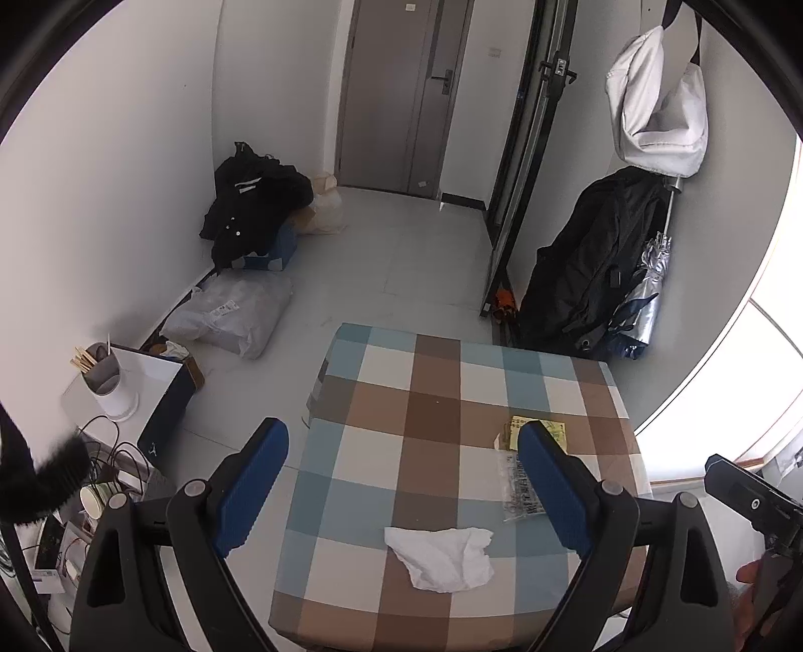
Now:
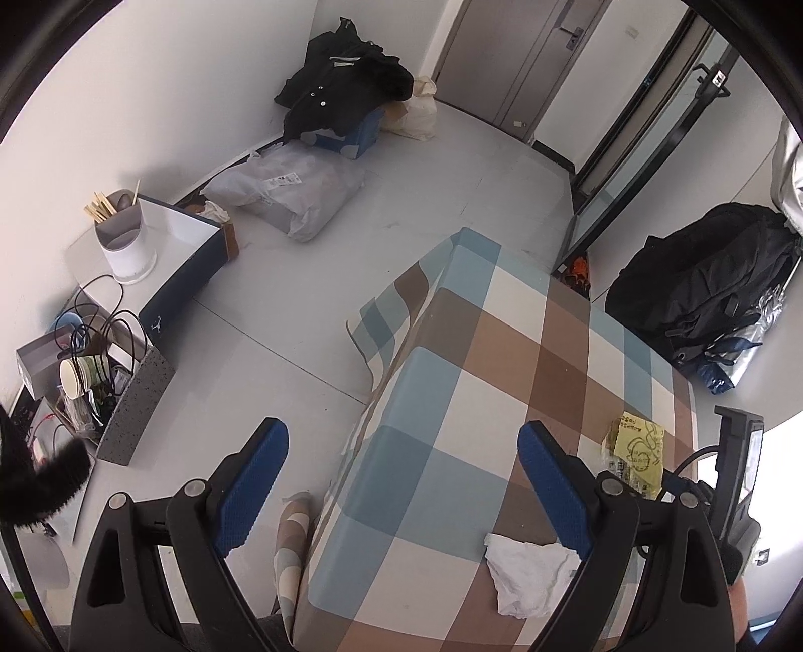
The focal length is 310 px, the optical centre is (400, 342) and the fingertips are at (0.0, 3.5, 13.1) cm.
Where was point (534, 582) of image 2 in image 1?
[440, 560]
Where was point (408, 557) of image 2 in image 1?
[330, 550]
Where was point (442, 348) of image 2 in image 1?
[328, 415]
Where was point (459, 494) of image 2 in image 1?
[357, 504]
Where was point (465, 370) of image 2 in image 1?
[348, 425]
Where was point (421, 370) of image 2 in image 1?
[316, 432]
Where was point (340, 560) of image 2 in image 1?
[285, 556]
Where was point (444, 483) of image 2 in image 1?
[346, 498]
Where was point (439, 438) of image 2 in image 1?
[335, 471]
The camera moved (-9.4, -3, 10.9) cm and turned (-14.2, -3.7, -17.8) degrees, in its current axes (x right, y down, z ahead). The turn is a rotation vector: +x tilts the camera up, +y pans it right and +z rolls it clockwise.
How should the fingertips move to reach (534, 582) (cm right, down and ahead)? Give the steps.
In image 1: (440, 560)
Lens distortion: too large to triangulate
Estimated depth ~ 14.7 cm
Right of the camera ~ 9.0 cm
Down from the camera ~ 16.2 cm
Offset = (right, down, depth) - fingertips = (9.0, 16.2, 14.7) - (0.0, 3.5, 13.1) = (9.0, 12.7, 1.6) cm
Between the fingers? no
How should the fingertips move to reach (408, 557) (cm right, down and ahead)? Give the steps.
In image 1: (330, 550)
Lens distortion: large, but it mostly cancels out here
Without the rotation = (330, 550) rotated by (14.2, 3.7, 17.8) degrees = (315, 428)
Shift in y = 428 - 557 = -129 px
Pixels from centre = 428 - 342 = 86 px
Depth = (focal length * move down - pixels from centre * move ahead) / shift = (310 * (-3) - 86 * 10.9) / (-129) = (-930 - 937.4) / (-129) = -1867.4 / (-129) = 14.5 cm
Right of the camera ~ 0.5 cm
Down from the camera ~ 12.2 cm
Offset = (right, down, depth) - fingertips = (0.5, 12.2, 14.5) - (0.0, 3.5, 13.1) = (0.5, 8.7, 1.4) cm
Between the fingers? no
